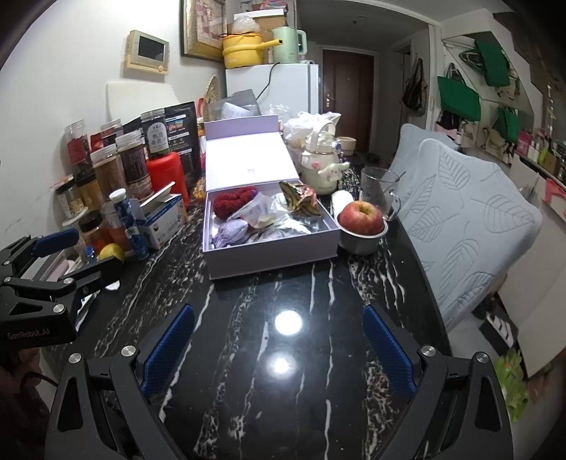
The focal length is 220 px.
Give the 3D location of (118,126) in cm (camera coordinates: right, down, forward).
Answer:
(-37.5, -27.0, 35.4)

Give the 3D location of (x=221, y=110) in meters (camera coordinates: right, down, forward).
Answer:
(-0.217, -0.498, 0.701)

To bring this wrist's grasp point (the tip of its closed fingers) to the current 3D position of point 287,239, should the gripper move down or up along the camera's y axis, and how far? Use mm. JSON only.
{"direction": "up", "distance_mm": 40}

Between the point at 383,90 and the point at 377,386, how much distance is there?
391.2 cm

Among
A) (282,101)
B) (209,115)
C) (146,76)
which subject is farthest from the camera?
(282,101)

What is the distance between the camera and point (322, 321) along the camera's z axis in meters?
0.276

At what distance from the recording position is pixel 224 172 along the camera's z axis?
507 mm

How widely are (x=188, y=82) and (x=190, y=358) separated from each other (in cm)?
105.0

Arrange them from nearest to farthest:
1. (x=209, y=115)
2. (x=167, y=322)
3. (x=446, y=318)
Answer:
(x=167, y=322), (x=446, y=318), (x=209, y=115)

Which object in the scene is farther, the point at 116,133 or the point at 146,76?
the point at 146,76

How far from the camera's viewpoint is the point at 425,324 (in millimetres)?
251

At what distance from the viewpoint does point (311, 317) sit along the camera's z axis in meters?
0.282

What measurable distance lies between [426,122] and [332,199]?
1769 mm

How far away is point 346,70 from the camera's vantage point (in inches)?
109.38

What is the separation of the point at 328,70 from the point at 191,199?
382.8 cm

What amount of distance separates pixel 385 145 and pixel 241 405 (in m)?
3.770

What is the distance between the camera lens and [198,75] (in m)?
0.800

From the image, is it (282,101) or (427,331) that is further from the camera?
(282,101)

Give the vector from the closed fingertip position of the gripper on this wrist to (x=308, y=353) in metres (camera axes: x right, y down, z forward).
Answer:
(0.036, 0.100, 0.111)

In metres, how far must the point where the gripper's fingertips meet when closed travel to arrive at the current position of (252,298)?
0.192

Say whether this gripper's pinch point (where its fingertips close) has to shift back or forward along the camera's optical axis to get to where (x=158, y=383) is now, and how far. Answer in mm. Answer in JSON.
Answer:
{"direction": "back", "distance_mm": 64}

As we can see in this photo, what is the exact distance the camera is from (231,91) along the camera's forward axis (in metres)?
0.985

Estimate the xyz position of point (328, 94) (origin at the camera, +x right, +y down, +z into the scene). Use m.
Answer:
(0.886, -2.602, 3.140)

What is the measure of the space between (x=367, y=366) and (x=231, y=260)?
24.3cm

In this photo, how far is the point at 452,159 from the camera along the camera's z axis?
0.414 metres

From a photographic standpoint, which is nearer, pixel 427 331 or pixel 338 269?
pixel 427 331

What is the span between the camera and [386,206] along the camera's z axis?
0.419 m
